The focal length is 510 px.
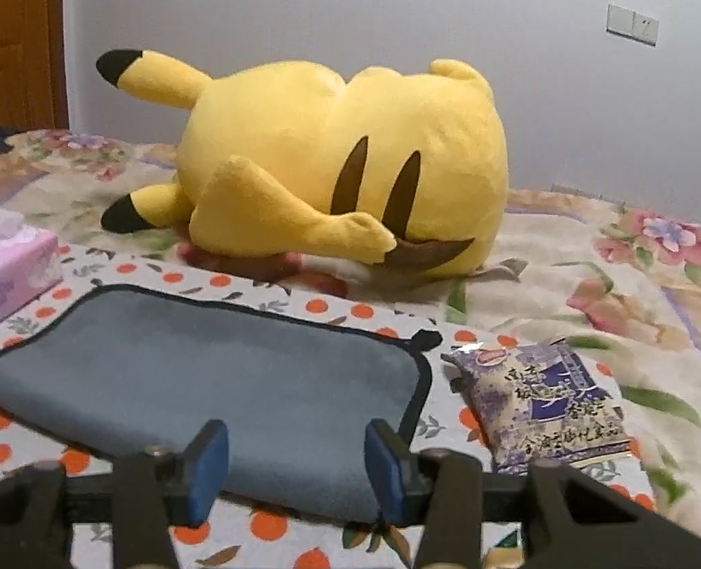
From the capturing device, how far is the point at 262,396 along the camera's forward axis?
0.327 meters

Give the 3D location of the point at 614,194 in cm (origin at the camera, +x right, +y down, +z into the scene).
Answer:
(87.1, -30.1, 147.6)

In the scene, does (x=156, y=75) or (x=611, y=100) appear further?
(x=611, y=100)

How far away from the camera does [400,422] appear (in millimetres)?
324

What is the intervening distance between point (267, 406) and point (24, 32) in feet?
5.922

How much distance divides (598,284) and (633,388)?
8.39 inches

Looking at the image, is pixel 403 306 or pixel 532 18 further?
pixel 532 18

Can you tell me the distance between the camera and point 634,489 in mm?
294

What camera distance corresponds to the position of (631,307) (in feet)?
1.856

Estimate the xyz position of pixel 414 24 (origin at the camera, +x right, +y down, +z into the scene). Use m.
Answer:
(0.209, -0.794, 1.391)

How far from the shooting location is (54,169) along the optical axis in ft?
2.464

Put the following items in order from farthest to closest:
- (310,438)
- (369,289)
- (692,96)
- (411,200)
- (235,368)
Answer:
1. (692,96)
2. (369,289)
3. (411,200)
4. (235,368)
5. (310,438)

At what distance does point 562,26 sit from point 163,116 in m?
1.394

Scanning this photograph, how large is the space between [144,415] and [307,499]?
11.7cm

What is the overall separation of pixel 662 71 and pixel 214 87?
4.644 feet

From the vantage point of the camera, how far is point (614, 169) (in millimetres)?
1444

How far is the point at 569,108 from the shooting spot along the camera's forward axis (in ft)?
4.580

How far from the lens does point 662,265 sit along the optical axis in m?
0.680

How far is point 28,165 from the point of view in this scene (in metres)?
0.739

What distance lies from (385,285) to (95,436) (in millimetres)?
358

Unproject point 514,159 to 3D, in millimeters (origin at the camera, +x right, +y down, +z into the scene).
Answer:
(525, -399, 1517)

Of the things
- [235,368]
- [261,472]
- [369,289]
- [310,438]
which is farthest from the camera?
[369,289]
